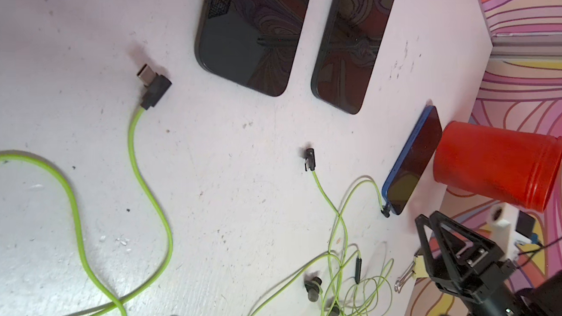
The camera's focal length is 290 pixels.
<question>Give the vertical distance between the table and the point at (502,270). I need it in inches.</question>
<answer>around 5.5in</answer>
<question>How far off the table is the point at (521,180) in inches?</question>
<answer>around 4.8in</answer>
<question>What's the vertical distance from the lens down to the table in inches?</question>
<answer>around 7.1in</answer>
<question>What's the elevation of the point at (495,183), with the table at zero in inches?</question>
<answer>around 3.7in</answer>
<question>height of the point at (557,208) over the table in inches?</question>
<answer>around 6.4in</answer>
